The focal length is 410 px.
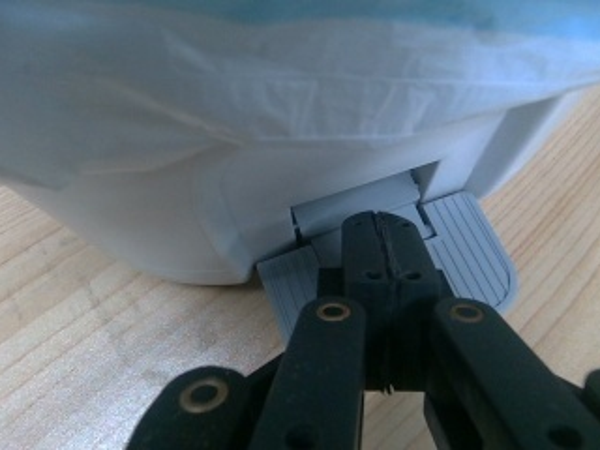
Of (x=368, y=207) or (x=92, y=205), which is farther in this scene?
(x=368, y=207)

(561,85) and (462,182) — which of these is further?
(462,182)

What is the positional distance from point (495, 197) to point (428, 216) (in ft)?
0.120

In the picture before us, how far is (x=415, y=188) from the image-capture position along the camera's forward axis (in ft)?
0.342

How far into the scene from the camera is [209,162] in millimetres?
67

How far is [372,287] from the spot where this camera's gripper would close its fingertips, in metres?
0.038

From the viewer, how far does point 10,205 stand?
0.466 ft

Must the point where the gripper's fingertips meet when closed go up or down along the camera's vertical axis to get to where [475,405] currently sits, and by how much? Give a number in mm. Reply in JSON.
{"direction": "down", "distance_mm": 17}

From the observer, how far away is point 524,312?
112 mm

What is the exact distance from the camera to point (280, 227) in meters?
0.095

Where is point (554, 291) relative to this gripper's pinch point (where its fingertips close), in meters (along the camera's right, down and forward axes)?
(0.056, 0.012, 0.002)

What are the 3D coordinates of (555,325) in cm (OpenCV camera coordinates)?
(7.3, 2.9, 11.0)

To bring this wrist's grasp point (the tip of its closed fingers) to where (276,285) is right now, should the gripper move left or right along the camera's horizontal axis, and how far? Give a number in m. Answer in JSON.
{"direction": "left", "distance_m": 0.024}

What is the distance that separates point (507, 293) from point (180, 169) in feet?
0.273

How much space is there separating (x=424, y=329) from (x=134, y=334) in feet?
0.278

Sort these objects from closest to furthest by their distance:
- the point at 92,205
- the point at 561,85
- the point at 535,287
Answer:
the point at 561,85 < the point at 92,205 < the point at 535,287

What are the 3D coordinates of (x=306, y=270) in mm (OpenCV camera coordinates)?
(2, 11, 95)

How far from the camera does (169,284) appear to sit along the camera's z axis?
0.126 meters

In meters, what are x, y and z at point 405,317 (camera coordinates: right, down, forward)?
(0.020, 0.017, 0.075)

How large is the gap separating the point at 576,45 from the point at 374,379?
0.207 ft

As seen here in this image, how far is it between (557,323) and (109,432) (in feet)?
0.411

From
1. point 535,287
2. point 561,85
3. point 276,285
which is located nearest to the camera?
point 561,85

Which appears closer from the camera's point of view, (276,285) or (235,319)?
(276,285)

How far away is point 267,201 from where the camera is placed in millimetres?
90

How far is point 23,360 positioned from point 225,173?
90 millimetres

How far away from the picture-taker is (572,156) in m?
0.133

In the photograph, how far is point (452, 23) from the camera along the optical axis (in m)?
0.037
